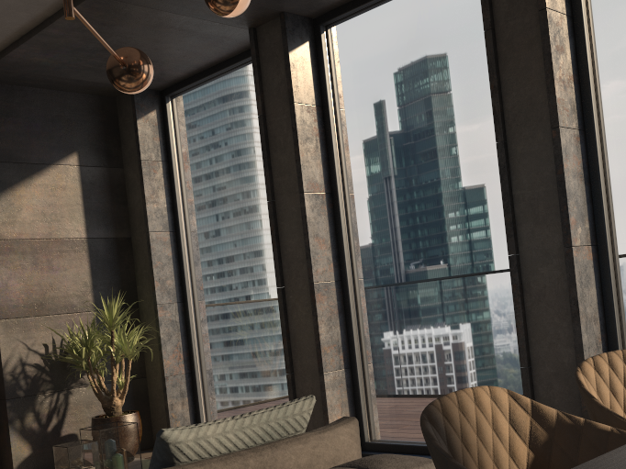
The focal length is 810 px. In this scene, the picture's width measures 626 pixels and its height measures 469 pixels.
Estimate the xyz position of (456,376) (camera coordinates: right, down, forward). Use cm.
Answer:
(88, 87, 488)

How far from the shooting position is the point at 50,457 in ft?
20.7

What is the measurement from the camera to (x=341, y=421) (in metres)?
2.41

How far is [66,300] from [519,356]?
388 centimetres

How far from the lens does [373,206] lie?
5.37 metres

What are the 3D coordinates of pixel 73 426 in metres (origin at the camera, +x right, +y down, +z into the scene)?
(-1.90, 1.52, 6.47)

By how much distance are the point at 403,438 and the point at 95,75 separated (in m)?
3.66

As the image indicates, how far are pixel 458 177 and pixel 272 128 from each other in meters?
1.47

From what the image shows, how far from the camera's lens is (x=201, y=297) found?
22.3 feet

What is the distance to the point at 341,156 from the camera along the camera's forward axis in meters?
5.58

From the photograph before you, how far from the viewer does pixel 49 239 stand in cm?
660

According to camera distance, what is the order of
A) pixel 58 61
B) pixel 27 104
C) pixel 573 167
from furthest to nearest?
pixel 27 104
pixel 58 61
pixel 573 167

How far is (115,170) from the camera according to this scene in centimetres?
707

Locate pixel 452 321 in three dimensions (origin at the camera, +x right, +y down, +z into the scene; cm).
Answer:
(86, 53, 490)

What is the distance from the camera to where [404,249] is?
17.0ft

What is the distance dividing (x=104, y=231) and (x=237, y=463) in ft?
16.7

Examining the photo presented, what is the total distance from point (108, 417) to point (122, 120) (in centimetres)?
251

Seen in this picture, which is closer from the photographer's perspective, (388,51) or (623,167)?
(623,167)

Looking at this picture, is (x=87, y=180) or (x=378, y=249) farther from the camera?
(x=87, y=180)

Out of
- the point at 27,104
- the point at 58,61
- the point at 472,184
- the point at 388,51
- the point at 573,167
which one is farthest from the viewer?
the point at 27,104

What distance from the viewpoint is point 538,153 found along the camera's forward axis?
13.6 ft

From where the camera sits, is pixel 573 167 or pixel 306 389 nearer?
pixel 573 167

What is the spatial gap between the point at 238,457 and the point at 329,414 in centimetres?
327
